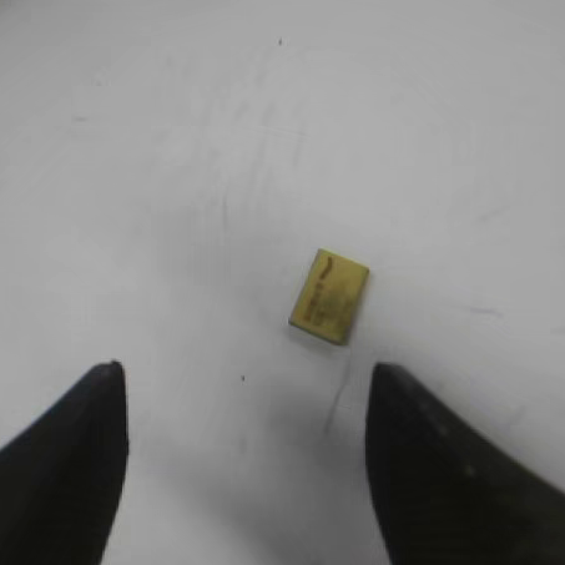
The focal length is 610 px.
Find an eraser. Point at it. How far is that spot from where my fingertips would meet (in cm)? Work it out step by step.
Where the fingertips would meet: pixel (242, 403), depth ≈ 12.0 cm
Eraser: pixel (329, 296), depth ≈ 23.1 cm
Forward = object depth - fingertip depth = 23.1 - 12.0 = 11.1 cm
Right of the fingertips ≈ 3.5 cm
Down from the fingertips ≈ -1.1 cm
Straight-line distance = sqrt(forward^2 + right^2 + down^2) = sqrt(11.1^2 + 3.5^2 + (-1.1)^2) = 11.7 cm
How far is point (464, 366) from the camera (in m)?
0.23
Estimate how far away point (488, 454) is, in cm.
8.5
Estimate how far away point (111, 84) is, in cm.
28.0
